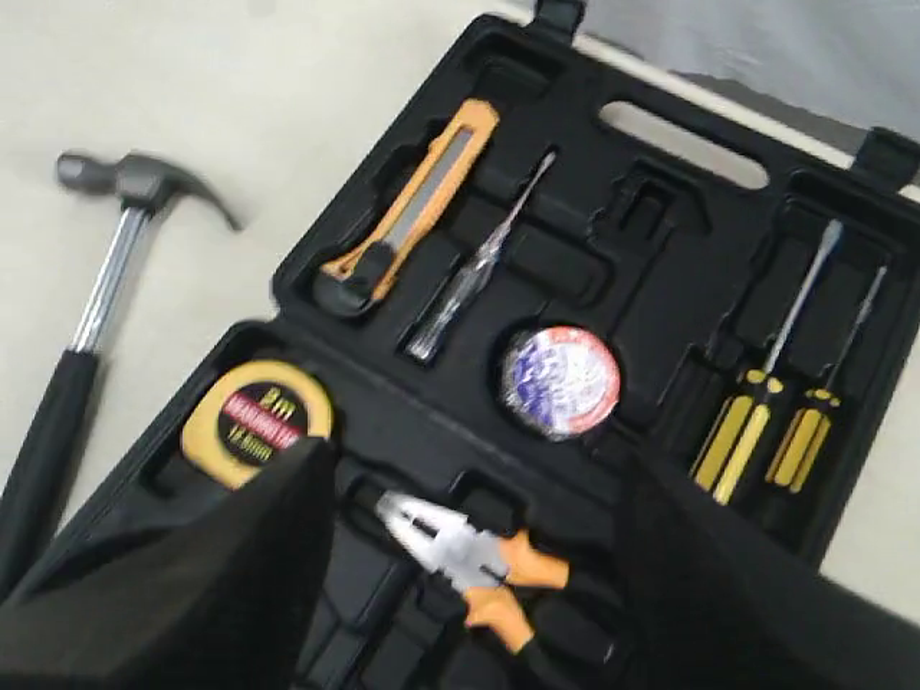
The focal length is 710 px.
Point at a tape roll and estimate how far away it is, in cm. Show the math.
Position in the image: (561, 380)
Endpoints: (518, 417), (603, 342)
Span in pixels = √((603 - 518)² + (417 - 342)²) = 113 px
Real span ≈ 4.9 cm
Distance from the camera = focal length · real span / span in pixels = 710 · 4.9 / 113 = 30.8 cm
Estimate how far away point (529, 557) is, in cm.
28.8
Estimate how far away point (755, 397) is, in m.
0.312
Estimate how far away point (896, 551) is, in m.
0.306
